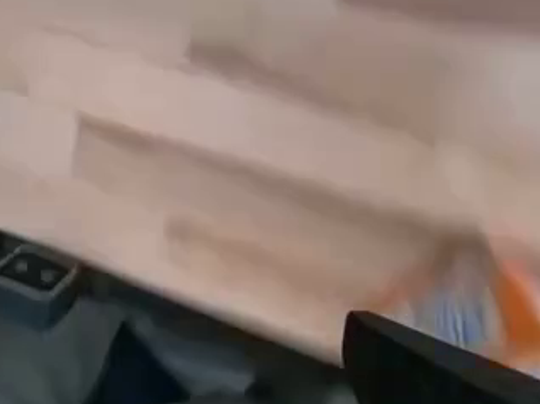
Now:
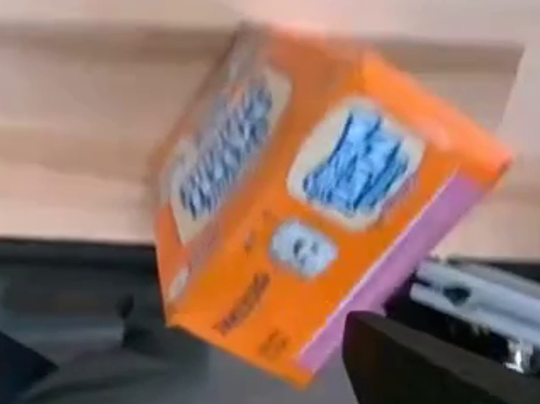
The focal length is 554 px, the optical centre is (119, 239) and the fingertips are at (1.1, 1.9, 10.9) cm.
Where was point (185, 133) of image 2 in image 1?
[404, 298]
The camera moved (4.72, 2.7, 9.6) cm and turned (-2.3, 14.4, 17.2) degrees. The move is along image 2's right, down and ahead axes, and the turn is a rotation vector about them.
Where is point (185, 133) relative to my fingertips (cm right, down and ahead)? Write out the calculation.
Match in image 1: (404, 298)
Lens distortion: small
Corrected for the turn = (404, 298) rotated by (2.3, -14.4, -17.2) degrees = (248, 212)
Shift in y = 212 - 133 = 79 px
Pixels from centre = 212 - 239 = -27 px
Depth = (focal length * move down - pixels from centre * move ahead) / shift = (554 * 2.7 - (-27) * 9.6) / 79 = (1495.8 - (-259.2)) / 79 = 1755 / 79 = 22.2 cm
Right of the camera = (x - centre x) * depth / focal length = (185 - 119) * 22.2 / 554 = 2.6 cm
Down from the camera = (y - centre y) * depth / focal length = (133 - 239) * 22.2 / 554 = -4.2 cm
From the fingertips = (right, down, depth) - fingertips = (2.6, -4.2, 22.2) - (1.1, 1.9, 10.9) = (1.5, -6.1, 11.3) cm
Would closing now pinch that exact spot? no
